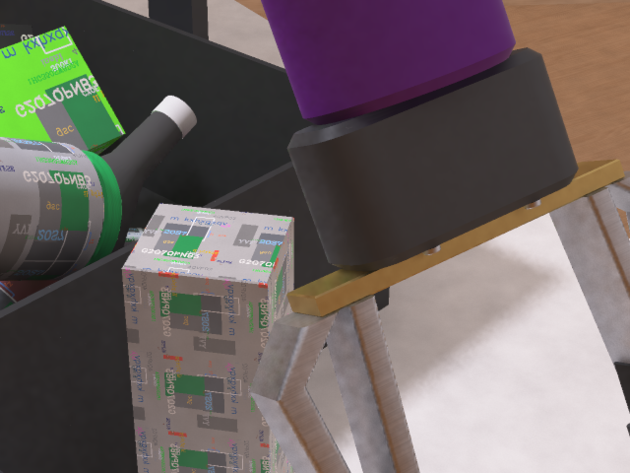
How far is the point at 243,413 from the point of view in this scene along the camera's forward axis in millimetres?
671

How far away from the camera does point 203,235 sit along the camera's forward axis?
2.179 feet

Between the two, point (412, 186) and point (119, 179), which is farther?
point (119, 179)

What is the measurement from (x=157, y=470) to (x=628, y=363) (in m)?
0.386

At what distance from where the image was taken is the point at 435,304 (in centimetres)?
99.3

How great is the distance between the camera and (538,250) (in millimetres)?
1065

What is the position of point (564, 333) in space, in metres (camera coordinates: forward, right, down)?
(0.962, 0.193, 0.075)

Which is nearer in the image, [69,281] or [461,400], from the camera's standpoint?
[69,281]

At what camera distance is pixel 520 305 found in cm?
99.3

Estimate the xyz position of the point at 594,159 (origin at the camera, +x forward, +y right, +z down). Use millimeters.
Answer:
(2968, 666, -184)

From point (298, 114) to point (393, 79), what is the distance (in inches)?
25.87

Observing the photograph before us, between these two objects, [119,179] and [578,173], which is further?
[119,179]

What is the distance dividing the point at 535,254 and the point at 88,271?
1.534 feet

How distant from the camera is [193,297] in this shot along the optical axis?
0.637 meters

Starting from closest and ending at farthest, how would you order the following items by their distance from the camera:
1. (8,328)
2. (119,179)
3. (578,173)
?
(578,173) → (8,328) → (119,179)

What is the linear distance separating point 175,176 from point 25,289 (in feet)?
0.995

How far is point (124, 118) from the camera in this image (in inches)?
44.21

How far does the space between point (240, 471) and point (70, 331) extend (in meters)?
0.129

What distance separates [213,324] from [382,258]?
0.330 m

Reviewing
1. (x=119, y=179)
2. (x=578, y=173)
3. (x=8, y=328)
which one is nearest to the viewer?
(x=578, y=173)

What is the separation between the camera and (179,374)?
66.5 cm

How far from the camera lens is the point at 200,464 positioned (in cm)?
69.6

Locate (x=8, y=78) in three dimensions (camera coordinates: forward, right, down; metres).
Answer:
(0.911, -0.225, -0.116)
